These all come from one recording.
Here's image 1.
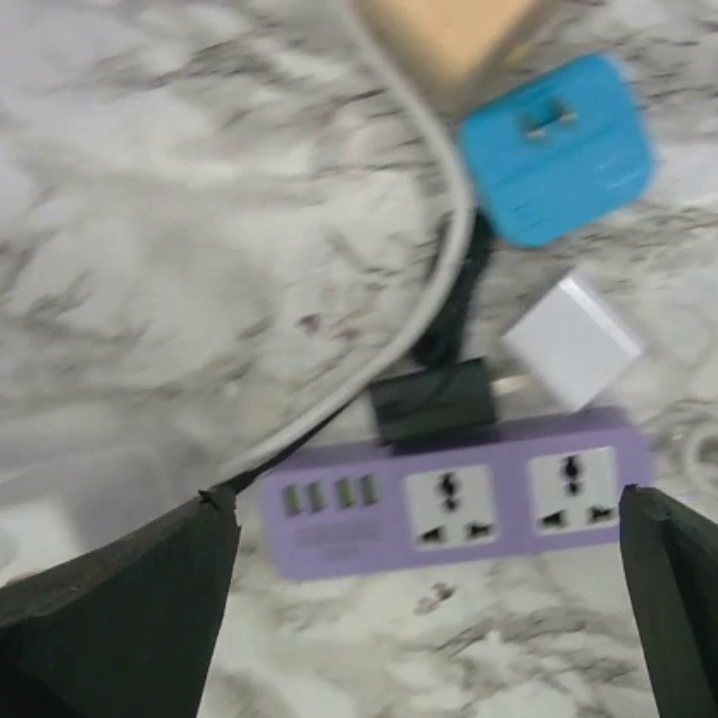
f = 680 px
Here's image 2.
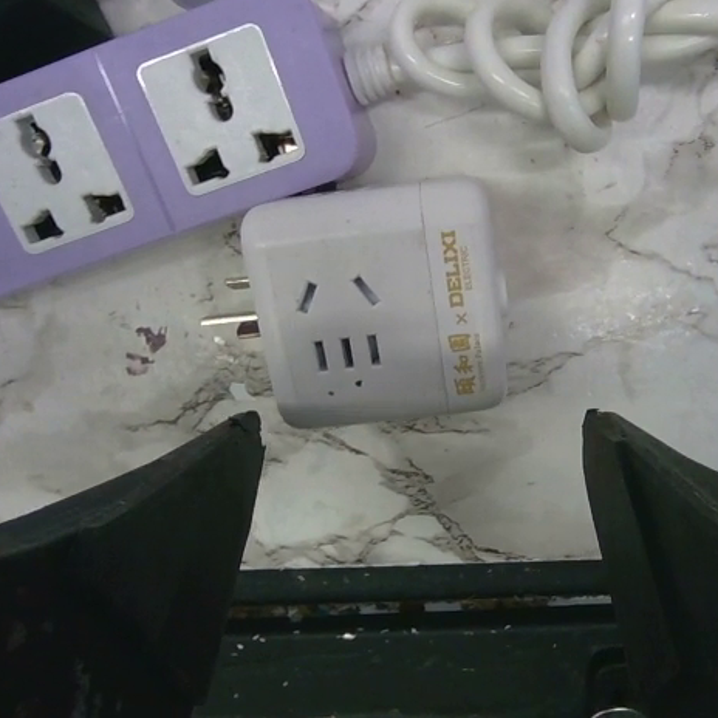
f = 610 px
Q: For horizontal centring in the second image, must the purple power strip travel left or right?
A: right
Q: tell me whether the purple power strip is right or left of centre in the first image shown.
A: right
